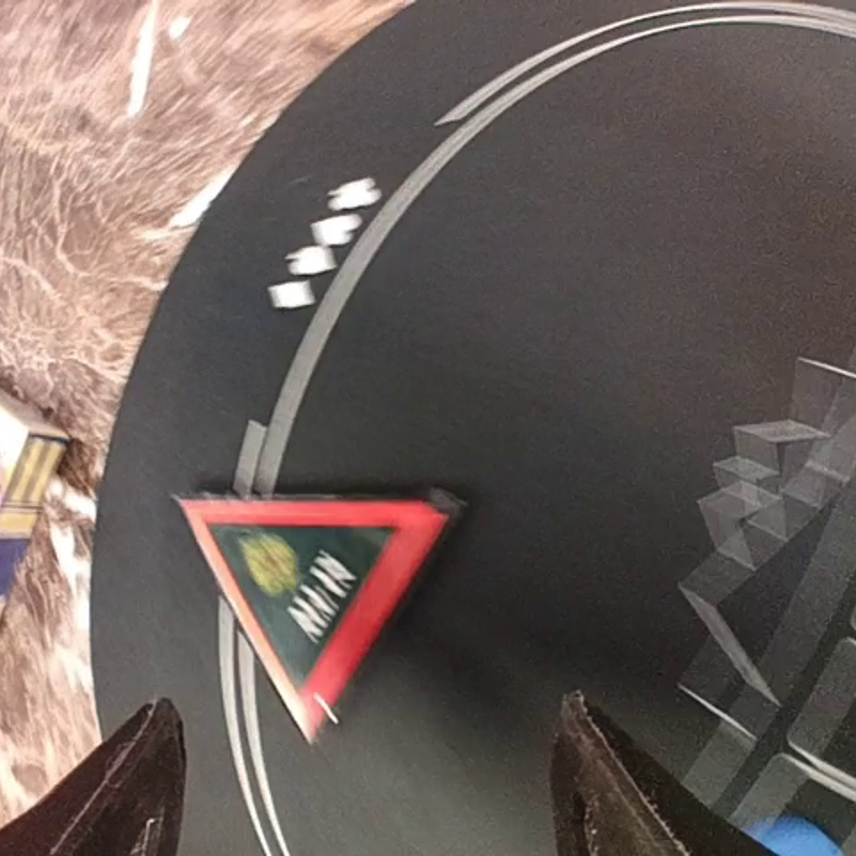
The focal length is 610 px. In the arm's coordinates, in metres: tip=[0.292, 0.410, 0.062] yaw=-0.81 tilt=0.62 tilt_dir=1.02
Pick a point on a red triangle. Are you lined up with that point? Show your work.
Red triangle: pixel (320, 578)
Where the gripper would land if lowered straight down: (403, 671)
Offset right in the picture ≈ -0.018 m
Offset up in the picture ≈ 0.024 m
Picture right, in the arm's axes = (cos(yaw), sin(yaw)) = (cos(-0.81), sin(-0.81)) = (0.689, -0.724)
Picture up, in the arm's axes = (-sin(yaw), cos(yaw)) = (0.724, 0.689)
Move = offset right · picture right + offset up · picture up = -0.018 · (0.689, -0.724) + 0.024 · (0.724, 0.689) = (0.005, 0.030) m
New position = tip + move = (0.292, 0.410) + (0.005, 0.030) = (0.297, 0.440) m
Length of the move = √(0.005² + 0.030²) = 0.030 m
Lined up (within 0.02 m)? 0.030 ≥ 0.02, so no
